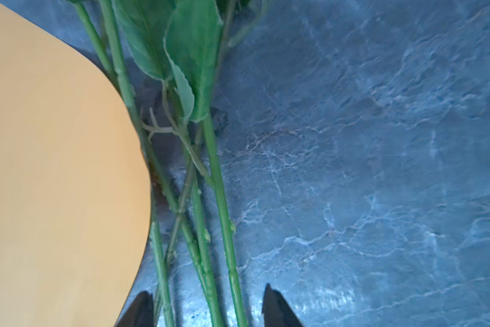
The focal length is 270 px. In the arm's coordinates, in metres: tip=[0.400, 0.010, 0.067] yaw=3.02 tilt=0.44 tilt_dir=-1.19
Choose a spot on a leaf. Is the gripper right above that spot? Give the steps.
Leaf: at (191, 41)
Where the gripper would land: (225, 244)
Error right in the image ~ -0.011 m
Error up in the image ~ 0.092 m
Image right, in the arm's axes = (cos(yaw), sin(yaw)) = (cos(3.02), sin(3.02)) = (-0.993, 0.121)
Image up, in the arm's axes = (-sin(yaw), cos(yaw)) = (-0.121, -0.993)
Move = error right * image right + error up * image up = -0.011 * (-0.993, 0.121) + 0.092 * (-0.121, -0.993) = (0.000, -0.093) m
New position = tip + move = (0.400, 0.010) + (0.000, -0.093) = (0.400, -0.083) m
Distance to move = sqrt(0.000**2 + (-0.093)**2) = 0.093 m
Lined up (within 0.02 m)? 0.093 >= 0.02, so no
